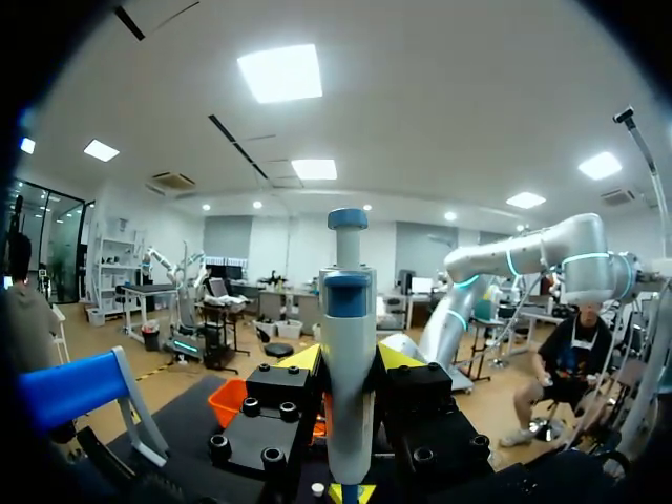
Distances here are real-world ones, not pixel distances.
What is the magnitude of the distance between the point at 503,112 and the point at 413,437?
233.8 centimetres

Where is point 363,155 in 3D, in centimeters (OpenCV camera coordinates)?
(20.7, -135.8, 259.3)

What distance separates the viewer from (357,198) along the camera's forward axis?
13.048 ft

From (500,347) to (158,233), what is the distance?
22.587ft

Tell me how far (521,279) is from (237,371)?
5.362 m

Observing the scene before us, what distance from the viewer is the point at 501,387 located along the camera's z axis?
1726 mm

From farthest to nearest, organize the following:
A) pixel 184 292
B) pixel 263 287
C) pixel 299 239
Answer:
pixel 299 239 → pixel 263 287 → pixel 184 292

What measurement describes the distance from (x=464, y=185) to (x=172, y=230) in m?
6.157

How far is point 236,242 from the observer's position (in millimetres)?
5257

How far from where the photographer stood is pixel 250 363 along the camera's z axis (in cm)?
230.8

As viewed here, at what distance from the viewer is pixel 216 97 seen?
4.351 ft

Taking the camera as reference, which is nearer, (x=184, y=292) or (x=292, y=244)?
(x=184, y=292)

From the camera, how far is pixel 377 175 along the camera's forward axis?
3.164 m

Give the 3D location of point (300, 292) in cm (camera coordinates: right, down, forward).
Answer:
(-86.7, 54.5, 407.8)

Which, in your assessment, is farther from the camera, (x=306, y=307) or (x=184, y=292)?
(x=306, y=307)

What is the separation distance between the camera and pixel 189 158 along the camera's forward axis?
2.304 m

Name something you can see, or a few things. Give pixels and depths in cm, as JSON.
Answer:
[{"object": "pipette", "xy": [349, 347], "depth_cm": 8.3}]

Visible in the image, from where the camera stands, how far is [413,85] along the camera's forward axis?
130.6 centimetres
